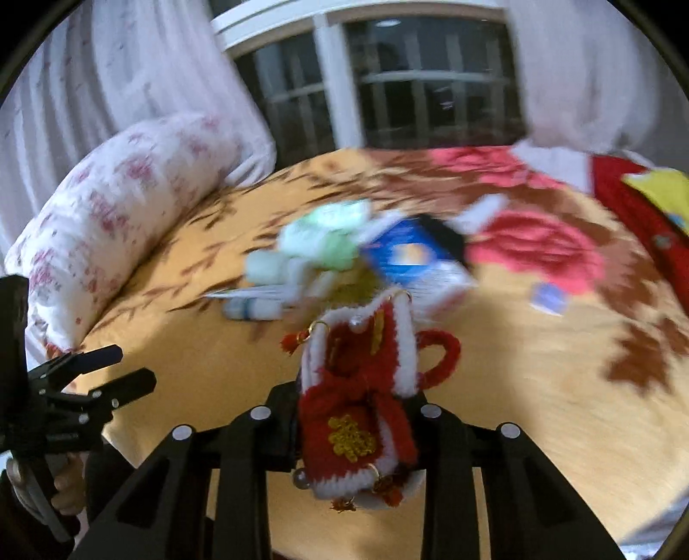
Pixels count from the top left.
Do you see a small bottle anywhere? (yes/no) Yes.
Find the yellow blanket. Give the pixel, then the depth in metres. <495, 387>, 0.151 metres
